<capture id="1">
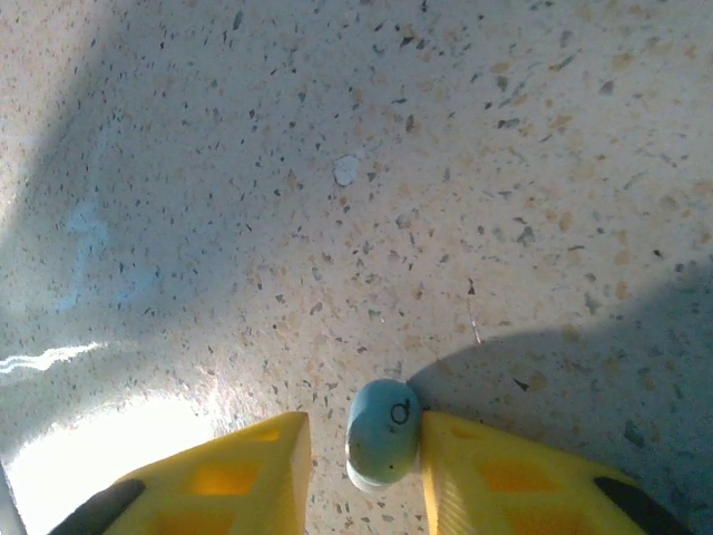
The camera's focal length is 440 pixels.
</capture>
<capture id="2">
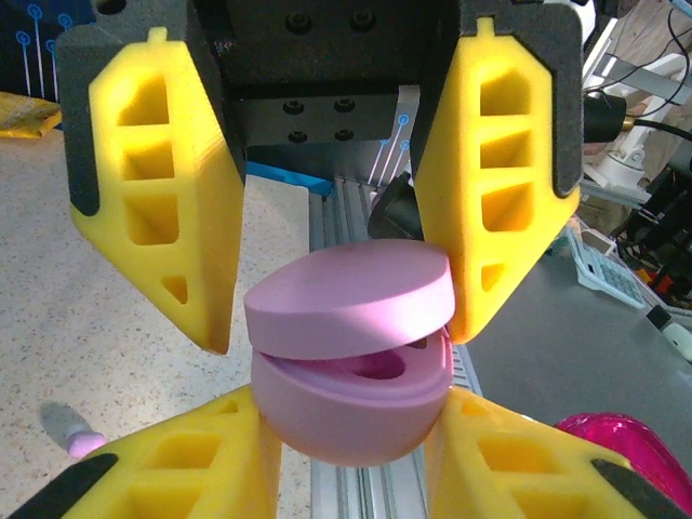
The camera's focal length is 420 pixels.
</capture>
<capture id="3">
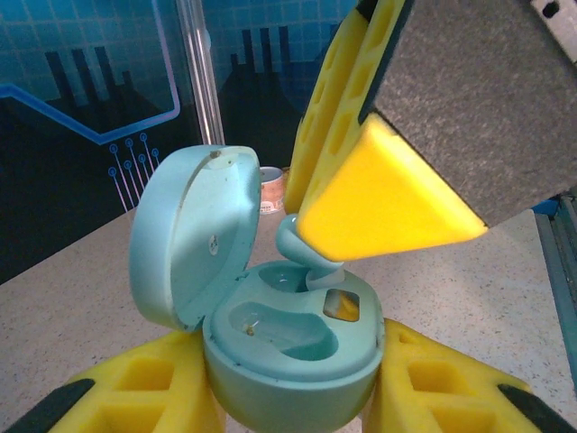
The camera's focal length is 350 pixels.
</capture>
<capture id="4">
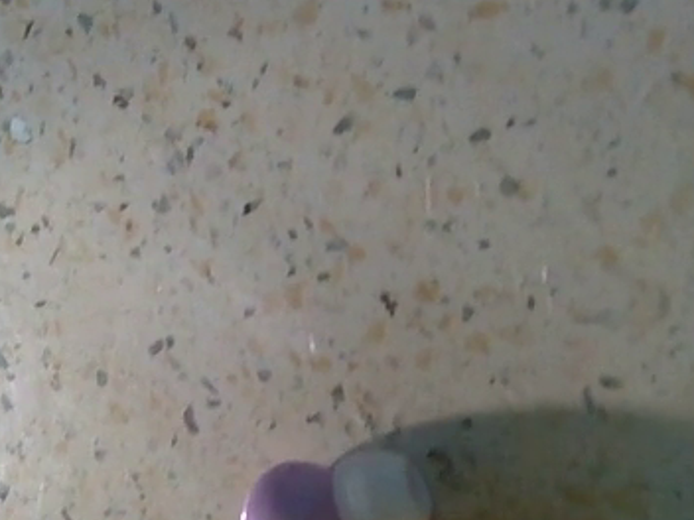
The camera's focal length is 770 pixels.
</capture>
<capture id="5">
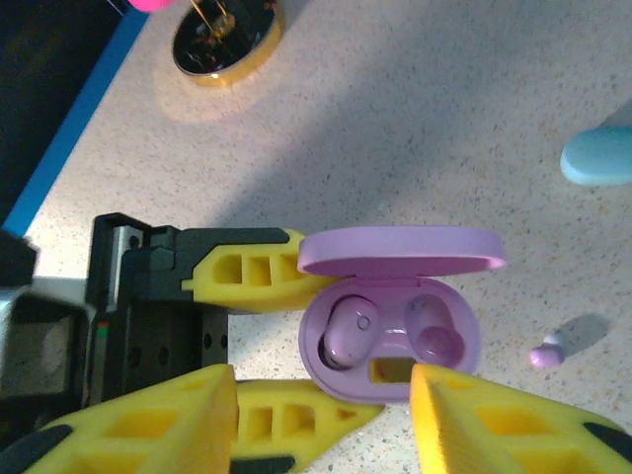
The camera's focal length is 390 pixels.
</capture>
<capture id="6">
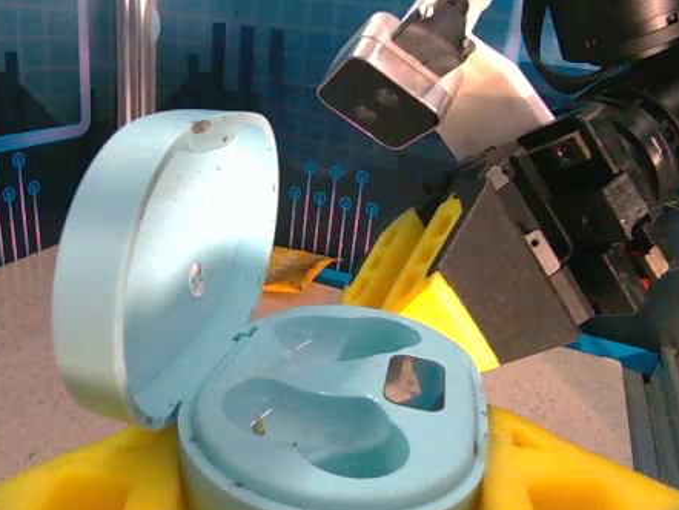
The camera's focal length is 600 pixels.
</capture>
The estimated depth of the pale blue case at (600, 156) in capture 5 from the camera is 28 cm.
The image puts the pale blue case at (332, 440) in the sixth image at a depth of 8 cm.
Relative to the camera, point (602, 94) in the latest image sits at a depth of 24 cm.
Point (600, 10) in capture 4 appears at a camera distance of 8 cm.
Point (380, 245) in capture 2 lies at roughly 10 cm from the camera.
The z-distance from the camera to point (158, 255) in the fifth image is 14 cm.
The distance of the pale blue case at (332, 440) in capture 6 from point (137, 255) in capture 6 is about 3 cm.
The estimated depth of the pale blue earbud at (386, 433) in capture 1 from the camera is 9 cm.
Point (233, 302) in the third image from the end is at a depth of 10 cm.
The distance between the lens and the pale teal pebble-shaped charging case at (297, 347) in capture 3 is 7 cm.
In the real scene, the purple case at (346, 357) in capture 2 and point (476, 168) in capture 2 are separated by 5 cm, point to point.
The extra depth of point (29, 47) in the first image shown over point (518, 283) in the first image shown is 14 cm.
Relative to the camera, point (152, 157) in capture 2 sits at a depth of 9 cm.
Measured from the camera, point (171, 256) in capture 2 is 8 cm away.
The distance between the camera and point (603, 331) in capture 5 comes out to 27 cm.
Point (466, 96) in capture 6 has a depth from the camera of 21 cm.
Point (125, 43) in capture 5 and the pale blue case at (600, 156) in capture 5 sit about 64 cm from each other.
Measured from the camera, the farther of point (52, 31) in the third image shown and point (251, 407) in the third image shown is point (52, 31) in the third image shown.
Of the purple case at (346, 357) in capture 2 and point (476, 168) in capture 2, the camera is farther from point (476, 168) in capture 2.
